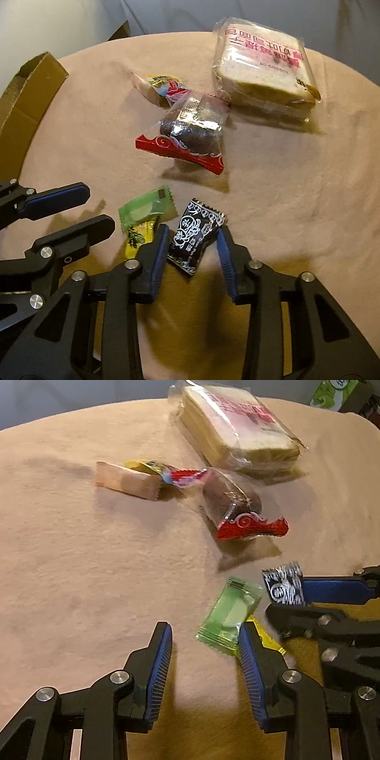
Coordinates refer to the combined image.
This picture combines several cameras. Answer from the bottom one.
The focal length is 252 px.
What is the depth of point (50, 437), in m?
0.175
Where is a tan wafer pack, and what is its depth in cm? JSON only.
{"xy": [126, 482], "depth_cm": 16.3}
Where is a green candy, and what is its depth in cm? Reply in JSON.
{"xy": [229, 615], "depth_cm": 15.1}
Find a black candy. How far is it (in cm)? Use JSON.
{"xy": [282, 585], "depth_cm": 16.5}
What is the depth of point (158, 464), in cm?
16.6
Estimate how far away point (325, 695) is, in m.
0.068
